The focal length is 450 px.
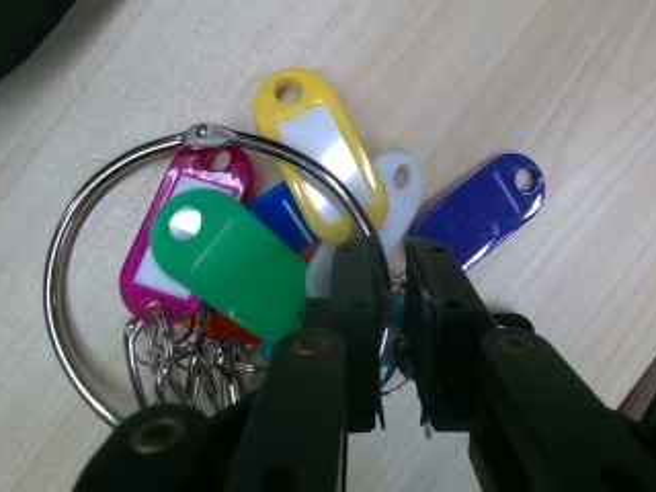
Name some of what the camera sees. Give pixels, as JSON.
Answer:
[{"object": "key-tag ring", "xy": [220, 255]}]

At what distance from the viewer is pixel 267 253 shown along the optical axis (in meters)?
0.108

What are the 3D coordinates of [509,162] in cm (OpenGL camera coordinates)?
(5.3, 2.4, -12.7)

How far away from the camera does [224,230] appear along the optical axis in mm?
105

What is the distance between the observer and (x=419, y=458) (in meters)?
0.143

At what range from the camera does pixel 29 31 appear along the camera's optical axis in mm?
104

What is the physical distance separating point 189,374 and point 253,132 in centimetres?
6.3

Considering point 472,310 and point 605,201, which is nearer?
point 472,310

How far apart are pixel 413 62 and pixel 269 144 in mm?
48

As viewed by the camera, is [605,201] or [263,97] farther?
[605,201]

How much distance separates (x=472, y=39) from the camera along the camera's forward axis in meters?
0.124

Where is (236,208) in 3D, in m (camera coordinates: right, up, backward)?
(-0.021, 0.009, -0.106)

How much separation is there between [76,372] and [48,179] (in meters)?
0.052

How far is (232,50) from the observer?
11.6 cm

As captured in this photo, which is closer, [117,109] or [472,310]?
[472,310]

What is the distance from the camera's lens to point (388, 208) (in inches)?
4.11

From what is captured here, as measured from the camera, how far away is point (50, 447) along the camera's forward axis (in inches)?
4.97

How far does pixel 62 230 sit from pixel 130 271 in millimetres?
21
